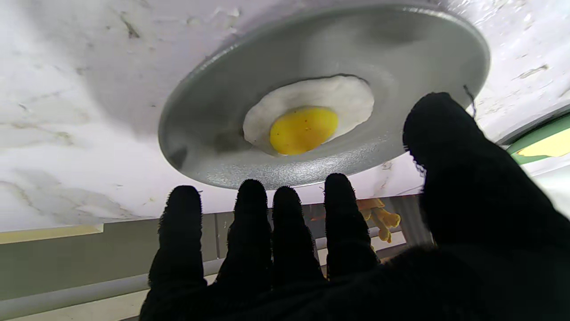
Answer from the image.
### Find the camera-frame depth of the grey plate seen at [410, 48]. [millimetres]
It's about 114 millimetres away.

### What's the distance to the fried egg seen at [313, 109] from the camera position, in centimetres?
That's 13.7 centimetres.

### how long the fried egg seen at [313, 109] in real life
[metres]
Probably 0.079 metres.

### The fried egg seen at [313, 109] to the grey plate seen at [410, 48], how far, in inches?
The distance is about 2.2 inches.

